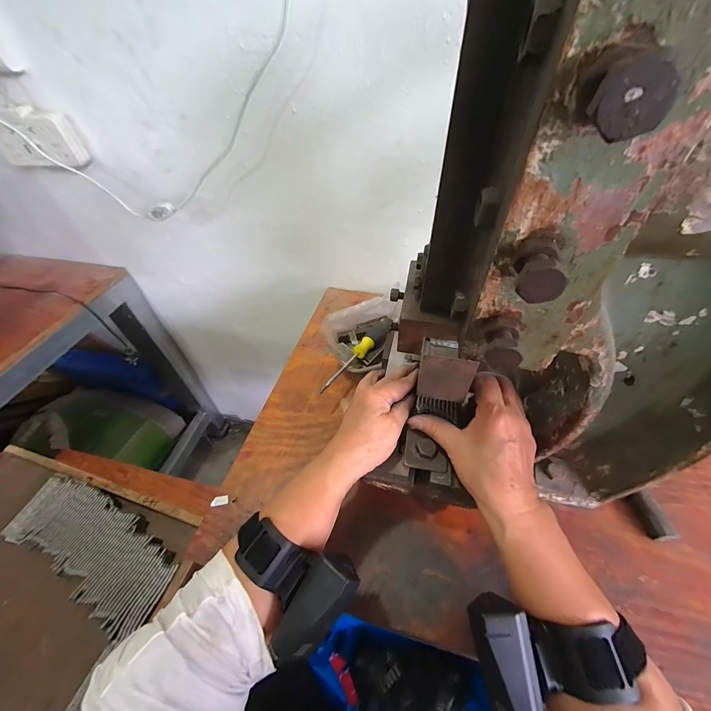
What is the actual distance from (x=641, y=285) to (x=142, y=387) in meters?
1.295

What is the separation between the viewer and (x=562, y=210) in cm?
12.2

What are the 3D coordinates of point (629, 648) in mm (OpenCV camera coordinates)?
(173, 185, 195)

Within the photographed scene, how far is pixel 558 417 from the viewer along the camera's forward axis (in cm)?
26.8

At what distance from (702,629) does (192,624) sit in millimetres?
437

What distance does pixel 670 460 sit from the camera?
27.6 centimetres

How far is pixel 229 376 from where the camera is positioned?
1.032 meters

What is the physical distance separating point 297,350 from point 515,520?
1.267 ft

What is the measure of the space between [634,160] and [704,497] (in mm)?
453

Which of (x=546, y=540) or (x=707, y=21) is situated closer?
(x=707, y=21)

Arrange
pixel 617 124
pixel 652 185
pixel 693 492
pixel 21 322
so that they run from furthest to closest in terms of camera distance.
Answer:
pixel 21 322, pixel 693 492, pixel 652 185, pixel 617 124

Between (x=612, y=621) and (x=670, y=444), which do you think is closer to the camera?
(x=612, y=621)

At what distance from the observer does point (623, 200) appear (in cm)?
11.5

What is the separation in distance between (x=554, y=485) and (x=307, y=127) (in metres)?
0.575

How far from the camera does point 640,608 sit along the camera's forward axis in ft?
0.961

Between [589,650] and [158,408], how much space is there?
121.4 cm

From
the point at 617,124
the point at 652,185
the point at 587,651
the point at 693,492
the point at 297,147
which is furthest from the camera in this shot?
the point at 297,147

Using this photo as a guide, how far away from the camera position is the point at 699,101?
0.092m

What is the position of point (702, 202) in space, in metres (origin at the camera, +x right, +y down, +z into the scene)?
(0.164, -0.072, 0.146)

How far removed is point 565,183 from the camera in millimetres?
115

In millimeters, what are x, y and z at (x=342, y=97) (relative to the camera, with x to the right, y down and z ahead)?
(-18, -358, 429)

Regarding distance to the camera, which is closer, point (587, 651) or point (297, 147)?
point (587, 651)

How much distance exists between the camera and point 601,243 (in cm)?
12.7
